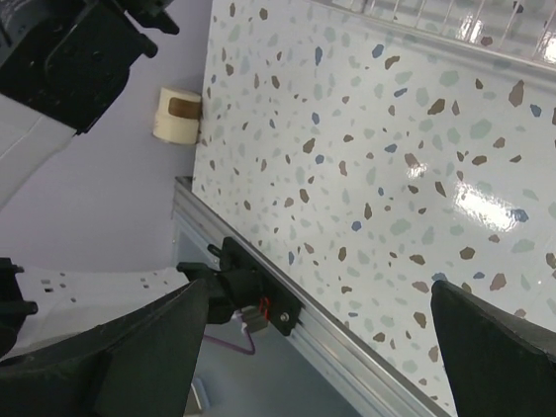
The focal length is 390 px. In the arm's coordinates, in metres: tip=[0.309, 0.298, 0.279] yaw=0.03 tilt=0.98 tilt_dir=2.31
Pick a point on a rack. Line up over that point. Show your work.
Rack: at (524, 32)
Spot straight below the gripper: (534, 222)
Gap right in the picture ≈ -0.019 m
Gap up in the picture ≈ 0.157 m
Picture right, in the arm's axes = (cos(yaw), sin(yaw)) = (cos(0.03), sin(0.03)) = (1.000, 0.030)
Picture up, in the arm's axes = (-sin(yaw), cos(yaw)) = (-0.030, 1.000)
Move = gap right × picture right + gap up × picture up = -0.019 × (1.000, 0.030) + 0.157 × (-0.030, 1.000) = (-0.024, 0.156) m
Target = tip + move = (0.309, 0.298) + (-0.024, 0.156) = (0.285, 0.454) m
Distance to move = √((-0.024)² + 0.156²) = 0.158 m
Lined up before moving (within 0.02 m)? 0.158 ≥ 0.02, so no
